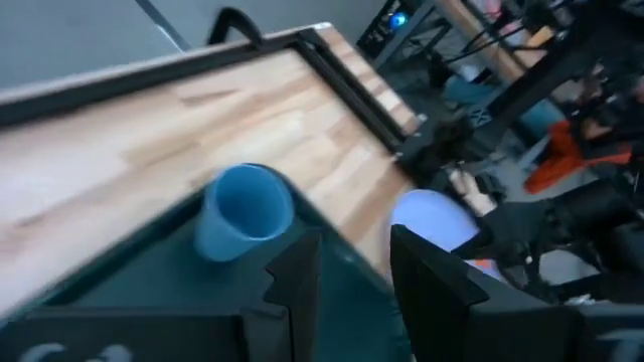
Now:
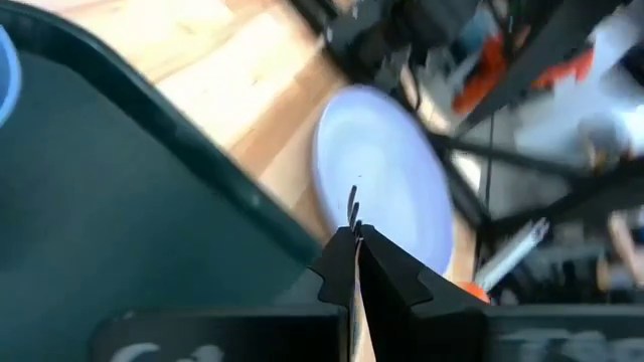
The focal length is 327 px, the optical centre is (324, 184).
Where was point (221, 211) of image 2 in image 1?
[337, 264]
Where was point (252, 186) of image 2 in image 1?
[349, 250]
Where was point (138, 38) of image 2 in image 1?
[296, 171]
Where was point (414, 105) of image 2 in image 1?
[461, 194]
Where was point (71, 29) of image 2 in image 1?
[276, 173]
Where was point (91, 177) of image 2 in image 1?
[280, 242]
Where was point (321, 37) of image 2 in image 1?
[394, 155]
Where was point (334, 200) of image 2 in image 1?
hidden
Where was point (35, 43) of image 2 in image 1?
hidden
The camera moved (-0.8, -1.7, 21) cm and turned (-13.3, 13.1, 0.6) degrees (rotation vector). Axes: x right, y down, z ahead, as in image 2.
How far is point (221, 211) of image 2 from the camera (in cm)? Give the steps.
Same point in image 1: (337, 264)
Lens distortion: small
With the camera's turn undone = (337, 264) rotated by (13.3, -13.1, -0.6) degrees = (262, 187)
Parallax in x = 262 − 221 = 41 px
Pixels from centre = 262 − 324 = -62 px
Depth = (focal length × move right − pixels from centre × move ahead) ÷ parallax = (327 × (-0.8) − (-62) × 21) ÷ 41 = (-261.6 − (-1302)) ÷ 41 = 1040.4 ÷ 41 = 25.4 cm
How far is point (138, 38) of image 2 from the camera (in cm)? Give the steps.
Same point in image 1: (296, 171)
Lens distortion: small
With the camera's turn undone = (296, 171) rotated by (13.3, -13.1, -0.6) degrees = (214, 91)
Parallax in x = 214 − 138 = 76 px
Pixels from centre = 214 − 324 = -110 px
Depth = (focal length × move right − pixels from centre × move ahead) ÷ parallax = (327 × (-0.8) − (-110) × 21) ÷ 76 = (-261.6 − (-2310)) ÷ 76 = 2048.4 ÷ 76 = 27.0 cm
